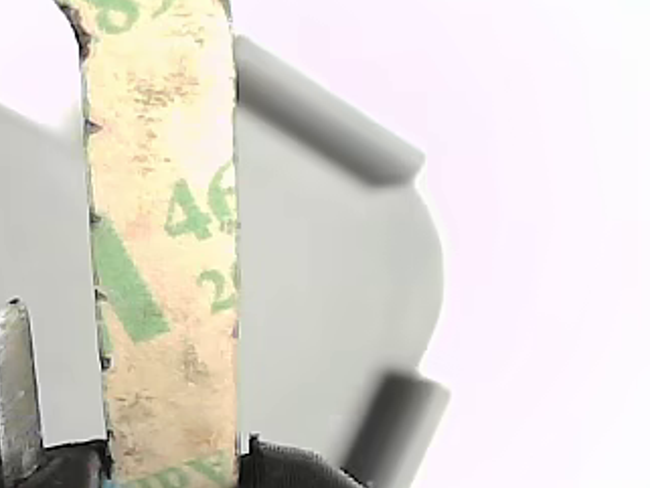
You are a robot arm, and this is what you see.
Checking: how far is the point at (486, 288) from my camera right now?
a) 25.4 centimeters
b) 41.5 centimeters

b) 41.5 centimeters

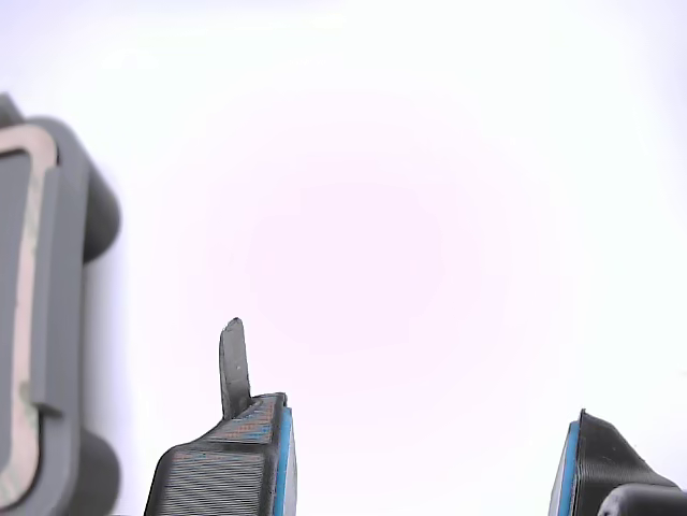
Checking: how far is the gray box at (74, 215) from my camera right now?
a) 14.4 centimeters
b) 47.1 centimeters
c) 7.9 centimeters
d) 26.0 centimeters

d) 26.0 centimeters

